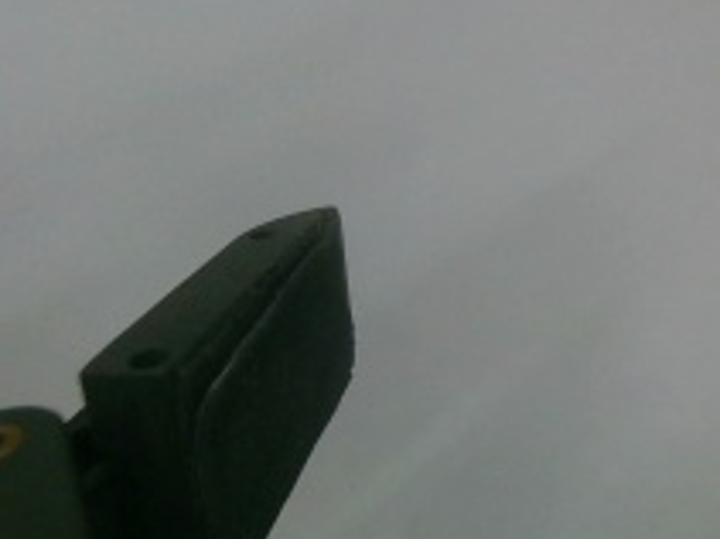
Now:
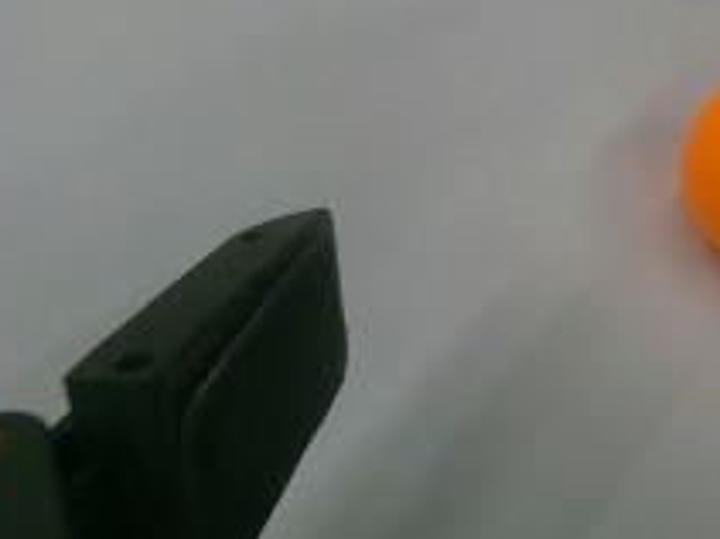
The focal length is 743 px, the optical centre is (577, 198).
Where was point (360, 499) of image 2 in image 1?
[713, 260]
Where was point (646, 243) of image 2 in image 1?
out of view
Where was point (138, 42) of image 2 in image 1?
out of view
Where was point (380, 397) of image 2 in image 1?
[719, 210]
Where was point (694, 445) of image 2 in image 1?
out of view
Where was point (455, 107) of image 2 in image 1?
out of view
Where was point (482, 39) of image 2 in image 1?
out of view
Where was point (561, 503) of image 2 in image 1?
out of view
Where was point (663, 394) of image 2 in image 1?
out of view
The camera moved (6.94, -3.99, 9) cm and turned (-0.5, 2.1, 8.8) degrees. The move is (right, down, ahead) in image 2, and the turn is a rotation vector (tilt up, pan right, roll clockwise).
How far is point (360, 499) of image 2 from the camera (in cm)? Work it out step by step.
Match in image 1: (713, 260)
Lens distortion: small
Without the rotation = (713, 260) rotated by (0.5, -2.1, -8.8) degrees = (692, 234)
Parallax in x = 692 - 360 = 332 px
Pixels from centre = 692 - 577 = 115 px
Depth = (focal length · move right - pixels from centre · move ahead) / parallax = (743 · 6.94 - 115 · 9) / 332 = (5156.42 - 1035) / 332 = 4121.42 / 332 = 12.4 cm
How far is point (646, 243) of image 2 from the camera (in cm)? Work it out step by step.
Match in image 1: out of view, so can't triangulate
Depth by eye ≈ 15.7 cm
